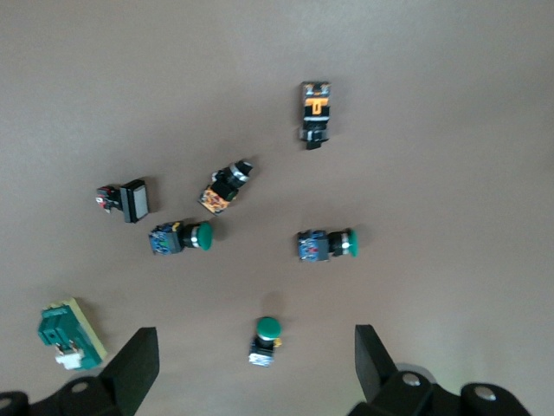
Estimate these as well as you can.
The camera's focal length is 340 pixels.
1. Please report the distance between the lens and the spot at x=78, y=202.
460 millimetres
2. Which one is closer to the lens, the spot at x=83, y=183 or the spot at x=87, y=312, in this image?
The spot at x=83, y=183
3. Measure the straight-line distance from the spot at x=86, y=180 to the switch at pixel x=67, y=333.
237 millimetres
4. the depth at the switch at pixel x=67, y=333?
498 millimetres
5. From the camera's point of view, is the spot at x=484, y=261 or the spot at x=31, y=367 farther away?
The spot at x=31, y=367
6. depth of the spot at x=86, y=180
447 millimetres
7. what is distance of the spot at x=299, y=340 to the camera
548 millimetres
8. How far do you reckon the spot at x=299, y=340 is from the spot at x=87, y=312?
346 millimetres
